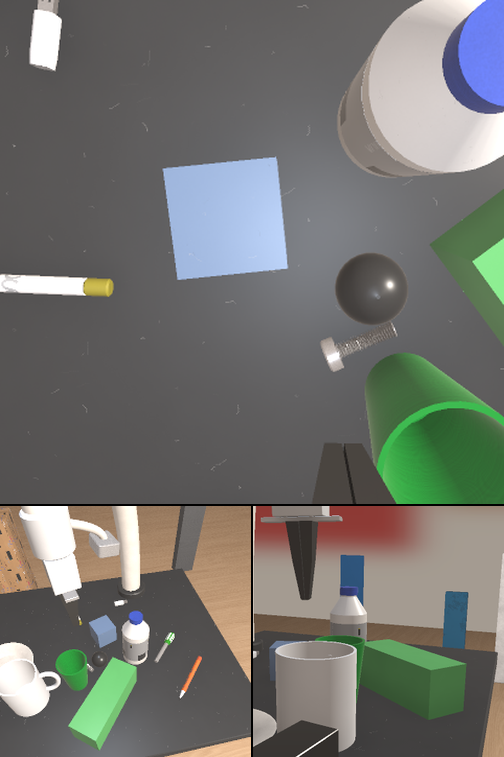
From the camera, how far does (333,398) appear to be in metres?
0.287

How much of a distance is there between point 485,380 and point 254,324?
5.73 inches

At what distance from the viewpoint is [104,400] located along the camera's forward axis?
0.972ft

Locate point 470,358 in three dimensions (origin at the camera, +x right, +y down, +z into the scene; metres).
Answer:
(0.133, 0.064, 0.278)

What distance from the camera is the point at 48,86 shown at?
0.894 ft

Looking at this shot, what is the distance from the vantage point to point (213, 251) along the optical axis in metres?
0.226

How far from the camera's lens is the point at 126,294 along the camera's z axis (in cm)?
28.6

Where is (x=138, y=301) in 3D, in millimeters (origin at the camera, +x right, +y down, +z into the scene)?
(-66, 29, 286)

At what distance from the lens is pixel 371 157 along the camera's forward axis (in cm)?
21.6

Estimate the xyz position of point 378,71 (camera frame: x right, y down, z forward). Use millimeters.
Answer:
(44, -63, 161)

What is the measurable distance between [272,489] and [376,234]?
17.1 centimetres

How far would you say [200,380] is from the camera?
0.954ft

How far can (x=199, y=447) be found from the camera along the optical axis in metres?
0.297

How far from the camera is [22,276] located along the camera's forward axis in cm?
28.1
